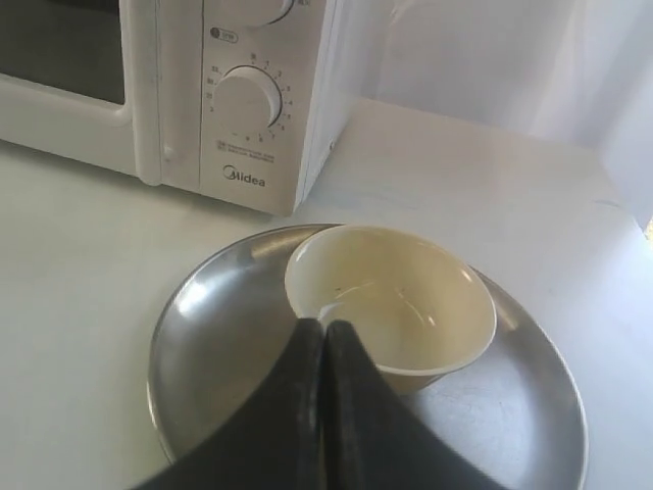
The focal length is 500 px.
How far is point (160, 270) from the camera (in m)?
0.38
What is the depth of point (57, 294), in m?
0.34
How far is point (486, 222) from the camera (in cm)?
51.6
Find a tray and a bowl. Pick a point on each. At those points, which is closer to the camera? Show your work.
Tray: at (223, 347), depth ≈ 32.0 cm
Bowl: at (399, 296), depth ≈ 36.2 cm
Depths: 32.0 < 36.2
Answer: tray
